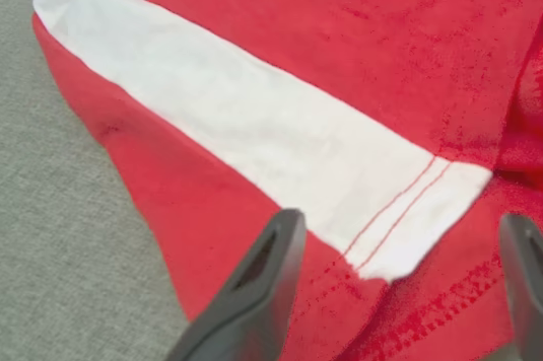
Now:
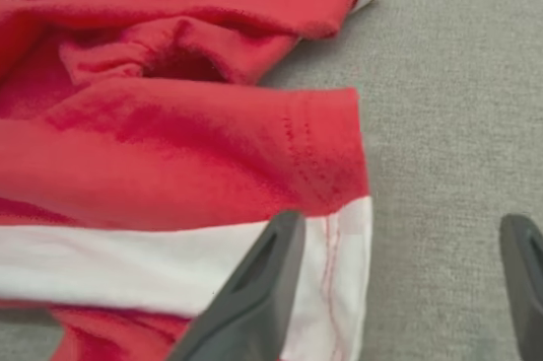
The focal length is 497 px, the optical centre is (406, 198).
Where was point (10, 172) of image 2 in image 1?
[457, 100]
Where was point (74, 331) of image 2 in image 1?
hidden
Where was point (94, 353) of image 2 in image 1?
out of view
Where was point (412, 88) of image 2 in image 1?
out of view
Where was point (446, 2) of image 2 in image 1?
out of view
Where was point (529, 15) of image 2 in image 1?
out of view
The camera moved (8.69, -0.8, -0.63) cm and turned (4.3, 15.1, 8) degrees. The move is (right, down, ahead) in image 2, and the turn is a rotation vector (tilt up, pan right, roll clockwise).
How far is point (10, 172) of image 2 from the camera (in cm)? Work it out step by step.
Match in image 1: (457, 100)
Lens distortion: too large to triangulate
Estimated depth: about 13.6 cm
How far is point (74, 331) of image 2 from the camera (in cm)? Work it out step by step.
Match in image 1: hidden, so can't triangulate
Estimated depth: about 12.3 cm
